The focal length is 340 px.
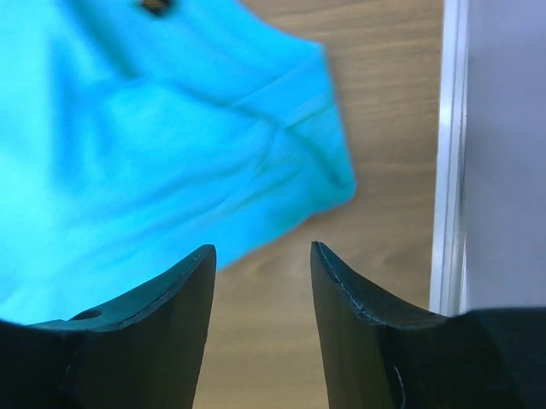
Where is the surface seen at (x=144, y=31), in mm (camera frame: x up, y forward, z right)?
(89, 173, -66)

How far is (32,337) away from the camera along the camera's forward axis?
0.138ft

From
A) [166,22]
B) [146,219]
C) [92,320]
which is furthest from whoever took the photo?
[146,219]

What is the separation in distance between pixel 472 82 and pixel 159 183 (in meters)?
0.177

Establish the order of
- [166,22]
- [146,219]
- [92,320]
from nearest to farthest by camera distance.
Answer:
[92,320]
[166,22]
[146,219]

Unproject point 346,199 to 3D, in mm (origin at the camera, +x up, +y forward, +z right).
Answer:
(3, 194, 42)

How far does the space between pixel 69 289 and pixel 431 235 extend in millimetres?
224

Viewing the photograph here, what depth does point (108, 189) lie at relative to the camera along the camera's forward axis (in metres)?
0.193

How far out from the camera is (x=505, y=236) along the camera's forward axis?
0.164 m

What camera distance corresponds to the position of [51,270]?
20.9 cm

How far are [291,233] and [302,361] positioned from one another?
90mm

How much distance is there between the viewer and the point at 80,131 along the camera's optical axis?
0.186m

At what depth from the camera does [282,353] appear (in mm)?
221

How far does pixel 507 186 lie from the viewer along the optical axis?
16.0 centimetres

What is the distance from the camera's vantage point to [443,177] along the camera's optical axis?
0.624ft

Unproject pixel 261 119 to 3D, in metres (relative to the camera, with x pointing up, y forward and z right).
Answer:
(0.046, 0.184, -0.006)

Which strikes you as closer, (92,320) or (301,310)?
(92,320)

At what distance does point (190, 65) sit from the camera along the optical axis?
0.177 metres

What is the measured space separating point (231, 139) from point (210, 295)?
0.292 feet

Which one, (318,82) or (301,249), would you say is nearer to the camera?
(318,82)

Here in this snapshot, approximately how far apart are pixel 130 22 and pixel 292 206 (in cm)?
12.9

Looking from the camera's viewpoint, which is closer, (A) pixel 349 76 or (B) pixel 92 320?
(B) pixel 92 320

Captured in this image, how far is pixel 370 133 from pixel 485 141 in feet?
0.187
